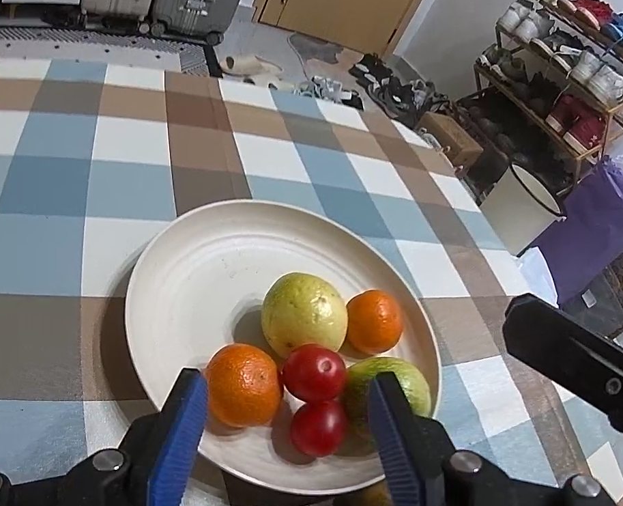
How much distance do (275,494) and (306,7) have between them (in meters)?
2.41

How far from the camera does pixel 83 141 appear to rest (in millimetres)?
298

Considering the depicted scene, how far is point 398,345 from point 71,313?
211mm

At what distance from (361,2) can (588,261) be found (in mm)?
1846

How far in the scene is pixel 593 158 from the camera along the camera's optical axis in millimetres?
1258

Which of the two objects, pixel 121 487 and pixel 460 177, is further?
pixel 460 177

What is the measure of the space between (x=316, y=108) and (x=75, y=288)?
0.38m

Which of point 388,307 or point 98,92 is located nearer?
point 388,307

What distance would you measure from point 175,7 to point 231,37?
1.228 feet

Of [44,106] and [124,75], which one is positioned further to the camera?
[124,75]

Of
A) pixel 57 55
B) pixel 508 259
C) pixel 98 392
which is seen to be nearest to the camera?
pixel 98 392

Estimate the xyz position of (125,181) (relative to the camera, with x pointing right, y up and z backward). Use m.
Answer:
(-0.138, 0.055, -0.289)

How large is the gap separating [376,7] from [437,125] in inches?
45.32

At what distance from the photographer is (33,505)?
57mm

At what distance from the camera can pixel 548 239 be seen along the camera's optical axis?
4.286 ft

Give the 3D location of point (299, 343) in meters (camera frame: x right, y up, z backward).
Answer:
(-0.006, -0.047, -0.216)

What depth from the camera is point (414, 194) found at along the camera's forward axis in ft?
1.51

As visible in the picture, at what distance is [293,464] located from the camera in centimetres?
19.9

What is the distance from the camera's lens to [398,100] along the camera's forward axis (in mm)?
1768

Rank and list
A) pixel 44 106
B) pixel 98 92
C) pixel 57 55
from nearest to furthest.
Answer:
1. pixel 44 106
2. pixel 98 92
3. pixel 57 55

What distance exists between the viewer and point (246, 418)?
18.6 cm

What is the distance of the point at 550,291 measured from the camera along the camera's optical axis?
1265 millimetres

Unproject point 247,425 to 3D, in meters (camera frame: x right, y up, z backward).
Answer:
(-0.030, -0.083, -0.189)
